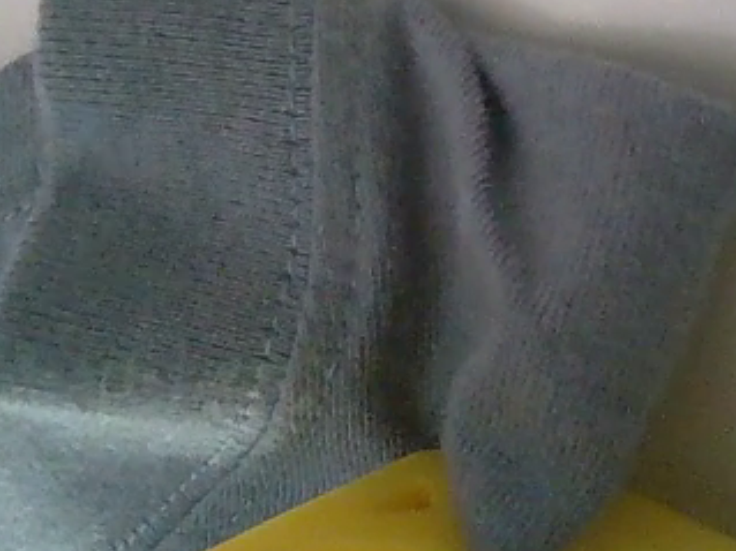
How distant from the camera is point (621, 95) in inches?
2.69

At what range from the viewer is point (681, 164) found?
0.219 ft

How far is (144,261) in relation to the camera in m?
0.086

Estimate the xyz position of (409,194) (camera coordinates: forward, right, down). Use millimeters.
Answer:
(81, 4, -7)

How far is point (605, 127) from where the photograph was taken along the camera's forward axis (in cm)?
6.9

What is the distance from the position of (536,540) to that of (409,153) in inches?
1.34

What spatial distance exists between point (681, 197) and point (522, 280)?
14 millimetres

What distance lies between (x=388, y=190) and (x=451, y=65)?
0.041 ft

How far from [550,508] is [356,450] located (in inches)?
0.89

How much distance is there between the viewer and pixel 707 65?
6.9 centimetres

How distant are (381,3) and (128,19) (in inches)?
0.95

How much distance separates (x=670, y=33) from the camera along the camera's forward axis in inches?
2.77

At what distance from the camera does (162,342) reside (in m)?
0.085

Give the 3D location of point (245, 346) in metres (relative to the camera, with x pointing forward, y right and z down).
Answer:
(0.084, -0.011, 0.006)

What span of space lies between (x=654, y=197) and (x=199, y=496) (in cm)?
5.5

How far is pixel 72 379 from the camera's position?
8.6 cm

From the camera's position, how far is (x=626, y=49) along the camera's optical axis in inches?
2.89

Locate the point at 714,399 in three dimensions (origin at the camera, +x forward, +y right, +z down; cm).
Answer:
(7.9, 3.1, 1.1)
